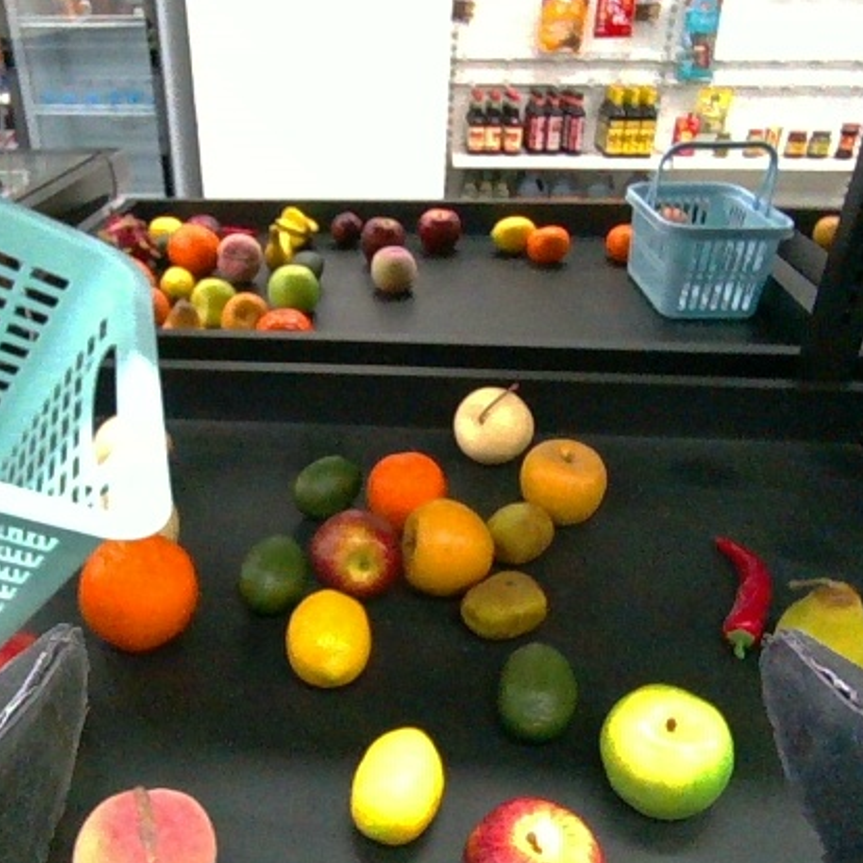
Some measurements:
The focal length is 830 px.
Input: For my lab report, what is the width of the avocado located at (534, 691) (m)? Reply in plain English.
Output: The width of the avocado located at (534, 691) is 0.056 meters.
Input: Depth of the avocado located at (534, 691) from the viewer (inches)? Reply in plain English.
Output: In camera coordinates, the avocado located at (534, 691) has a depth of 23.8 inches.
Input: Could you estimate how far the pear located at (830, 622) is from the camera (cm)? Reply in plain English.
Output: The pear located at (830, 622) is at a depth of 63.3 centimeters.
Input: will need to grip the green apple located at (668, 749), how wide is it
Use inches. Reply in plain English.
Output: In reality, the green apple located at (668, 749) is 3.4 inches wide.
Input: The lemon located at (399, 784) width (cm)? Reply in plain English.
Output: The estimated width of the lemon located at (399, 784) is 6.1 centimeters.
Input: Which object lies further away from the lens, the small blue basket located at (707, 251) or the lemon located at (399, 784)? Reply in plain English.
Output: As for the small blue basket located at (707, 251) and the lemon located at (399, 784), the farther away is the small blue basket.
